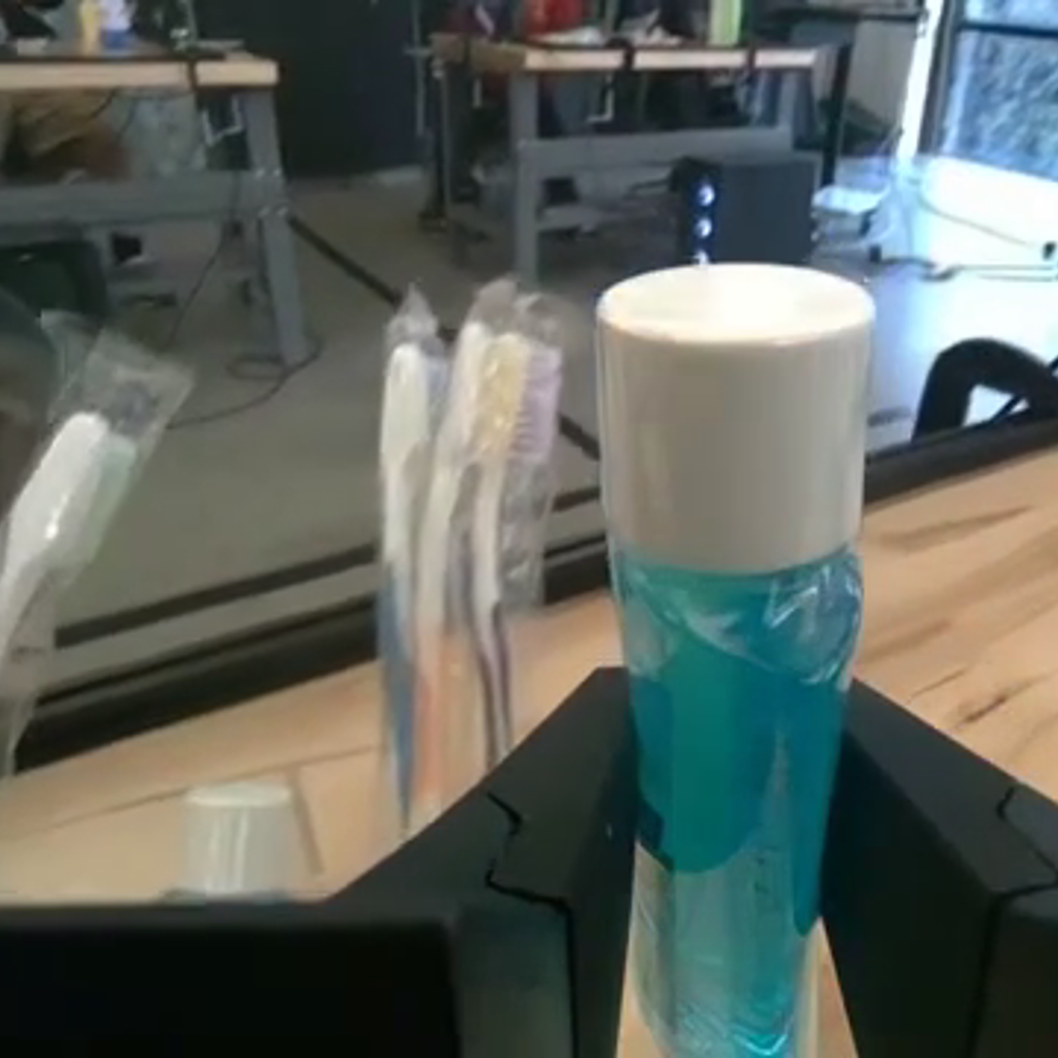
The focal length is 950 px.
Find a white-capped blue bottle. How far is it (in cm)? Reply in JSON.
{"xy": [730, 339], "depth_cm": 6.6}
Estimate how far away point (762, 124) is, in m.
3.613
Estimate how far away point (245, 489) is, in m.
2.279
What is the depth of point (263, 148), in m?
2.729
